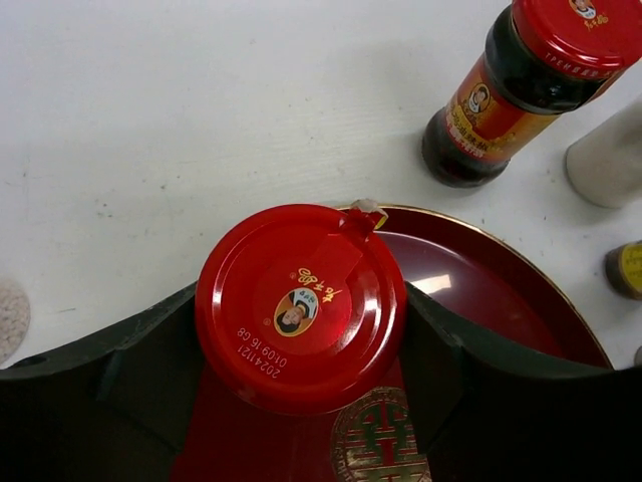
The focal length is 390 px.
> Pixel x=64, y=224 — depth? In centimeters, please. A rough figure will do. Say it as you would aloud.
Twenty-six centimetres.
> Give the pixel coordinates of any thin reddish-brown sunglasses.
Thin reddish-brown sunglasses not found.
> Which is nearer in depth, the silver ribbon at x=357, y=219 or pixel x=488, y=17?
No silver ribbon in view.
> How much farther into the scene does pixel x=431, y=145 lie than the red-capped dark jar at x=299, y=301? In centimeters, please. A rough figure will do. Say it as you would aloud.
Seventeen centimetres.
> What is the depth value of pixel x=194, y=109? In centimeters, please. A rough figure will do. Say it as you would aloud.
Twenty-nine centimetres.
